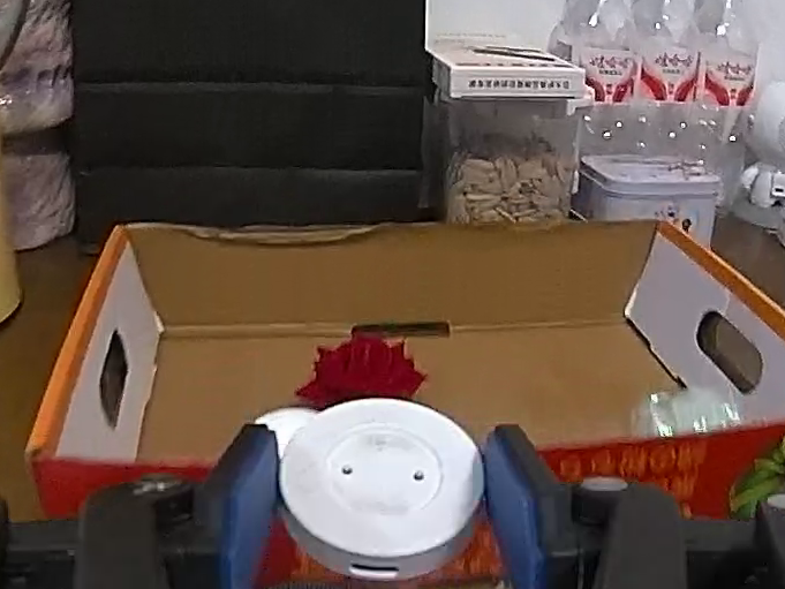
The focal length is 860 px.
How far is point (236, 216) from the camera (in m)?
0.619
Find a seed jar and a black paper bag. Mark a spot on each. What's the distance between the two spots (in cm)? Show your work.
Seed jar: at (506, 151), depth ≈ 62.5 cm
Black paper bag: at (254, 10), depth ≈ 57.7 cm
Gap across the image ≈ 20.4 cm
Depth gap = 62.5 - 57.7 = 4.8 cm
Total distance = sqrt(gap across the image^2 + depth gap^2) = sqrt(20.4^2 + 4.8^2) = 21.0 cm
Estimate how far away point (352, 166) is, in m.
0.617
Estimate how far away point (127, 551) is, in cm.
8.6
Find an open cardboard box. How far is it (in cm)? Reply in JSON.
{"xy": [105, 333], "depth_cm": 37.8}
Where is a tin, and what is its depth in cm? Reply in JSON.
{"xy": [647, 193], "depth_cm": 63.4}
